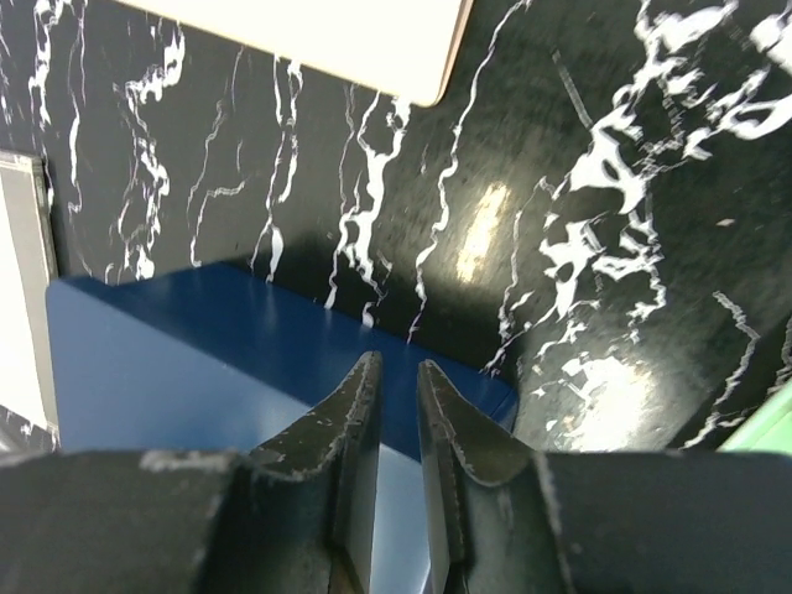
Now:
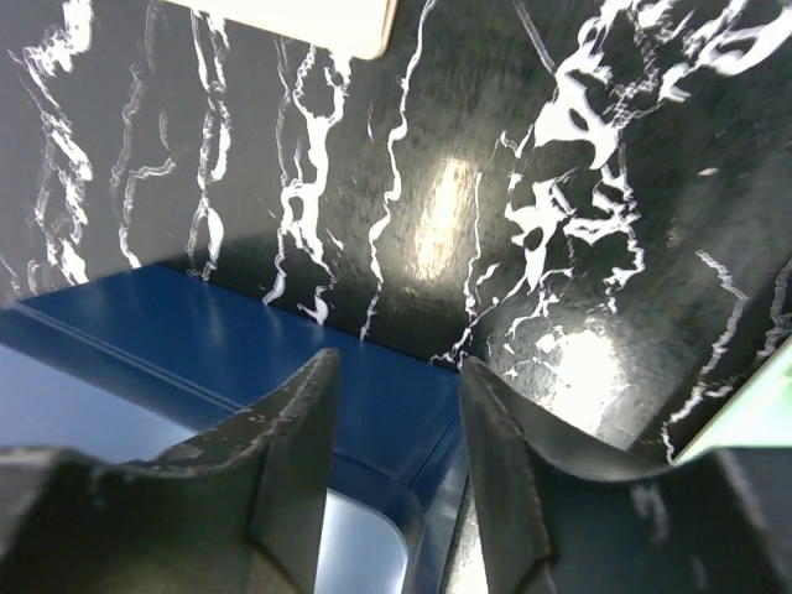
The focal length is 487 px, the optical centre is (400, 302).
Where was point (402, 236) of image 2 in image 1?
[446, 263]
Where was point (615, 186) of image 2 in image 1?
[641, 230]
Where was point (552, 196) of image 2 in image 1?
[584, 235]
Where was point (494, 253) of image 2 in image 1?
[528, 282]
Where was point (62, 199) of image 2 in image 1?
[143, 212]
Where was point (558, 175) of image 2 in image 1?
[590, 217]
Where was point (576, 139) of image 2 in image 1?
[607, 186]
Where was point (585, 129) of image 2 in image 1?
[616, 178]
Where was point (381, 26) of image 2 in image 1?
[440, 79]
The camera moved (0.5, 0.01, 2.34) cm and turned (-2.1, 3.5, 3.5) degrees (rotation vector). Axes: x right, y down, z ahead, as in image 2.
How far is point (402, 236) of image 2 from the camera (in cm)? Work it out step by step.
Same point in image 1: (446, 263)
Lens distortion: small
With the camera's turn undone = (446, 263) rotated by (2.1, -3.5, -3.5) degrees = (413, 243)
Shift in x = 413 - 402 = 11 px
Pixels from centre = 413 - 400 = 13 px
Depth = (focal length * move right - pixels from centre * move ahead) / shift = (487 * 0.5 - 13 * 2.34) / 11 = (243.5 - 30.42) / 11 = 213.08 / 11 = 19.4 cm
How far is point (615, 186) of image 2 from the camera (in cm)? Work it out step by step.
Same point in image 1: (641, 230)
Lens distortion: small
With the camera's turn undone = (641, 230) rotated by (2.1, -3.5, -3.5) degrees = (601, 200)
Shift in x = 601 - 615 = -14 px
Pixels from centre = 601 - 400 = 201 px
Depth = (focal length * move right - pixels from centre * move ahead) / shift = (487 * 0.5 - 201 * 2.34) / (-14) = (243.5 - 470.34) / (-14) = -226.84 / (-14) = 16.2 cm
